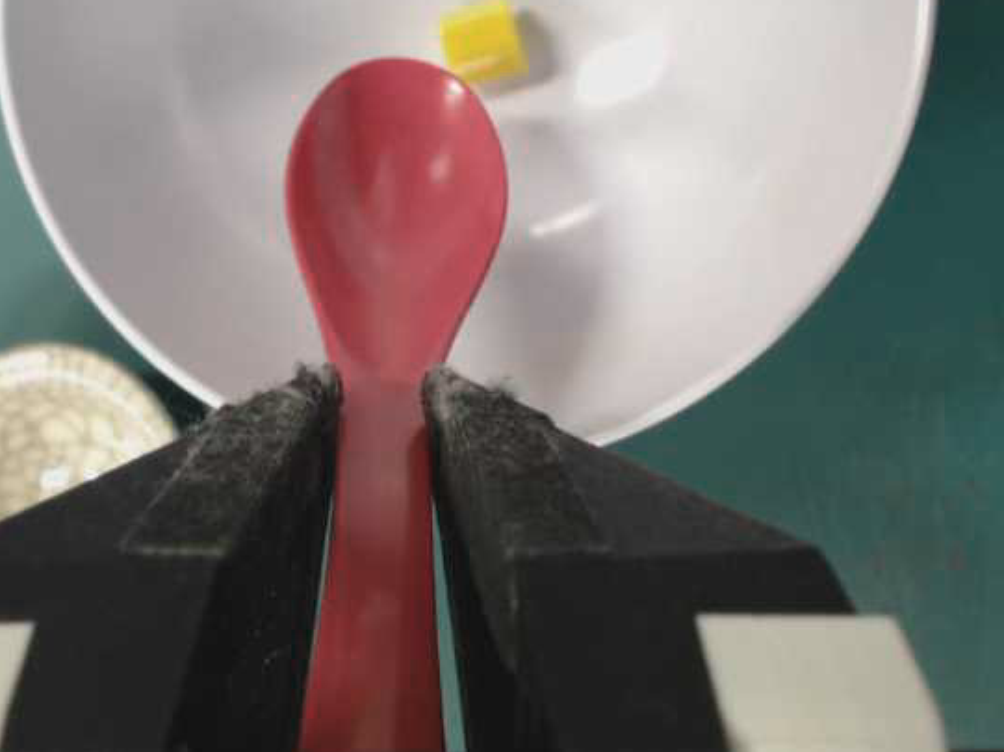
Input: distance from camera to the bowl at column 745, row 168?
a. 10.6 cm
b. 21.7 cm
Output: b.
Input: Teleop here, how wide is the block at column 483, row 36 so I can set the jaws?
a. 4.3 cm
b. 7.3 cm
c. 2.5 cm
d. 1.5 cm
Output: d.
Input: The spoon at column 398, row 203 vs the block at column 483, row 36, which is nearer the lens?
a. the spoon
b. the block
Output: a.
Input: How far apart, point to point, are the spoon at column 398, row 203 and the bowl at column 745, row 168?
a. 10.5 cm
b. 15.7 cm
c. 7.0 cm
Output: c.
